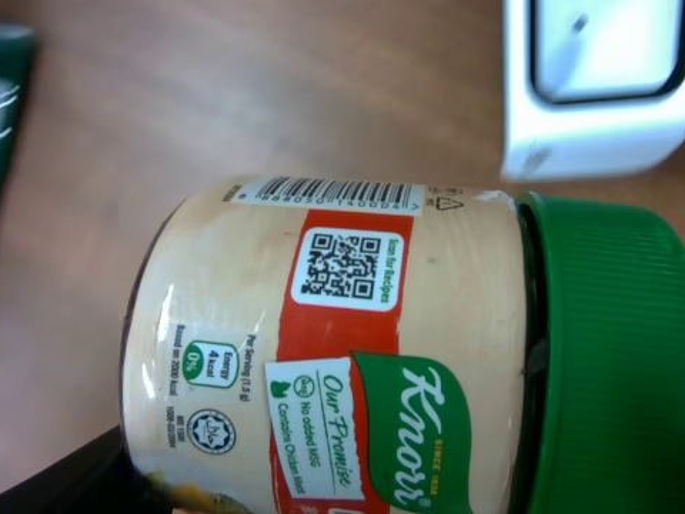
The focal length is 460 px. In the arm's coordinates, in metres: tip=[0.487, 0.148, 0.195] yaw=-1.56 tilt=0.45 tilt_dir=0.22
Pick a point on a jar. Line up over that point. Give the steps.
Jar: pixel (415, 349)
Where the gripper would land: (387, 425)
Offset right in the image ~ 0.007 m
Offset up in the image ~ 0.022 m
Image right, in the arm's axes = (cos(yaw), sin(yaw)) = (cos(-1.56), sin(-1.56)) = (0.011, -1.000)
Image up, in the arm's axes = (-sin(yaw), cos(yaw)) = (1.000, 0.011)
Move = offset right * image right + offset up * image up = 0.007 * (0.011, -1.000) + 0.022 * (1.000, 0.011) = (0.022, -0.007) m
New position = tip + move = (0.487, 0.148) + (0.022, -0.007) = (0.509, 0.141) m
Length of the move = sqrt(0.022**2 + (-0.007)**2) = 0.023 m
Lined up before the move (within 0.02 m)? 0.023 >= 0.02, so no
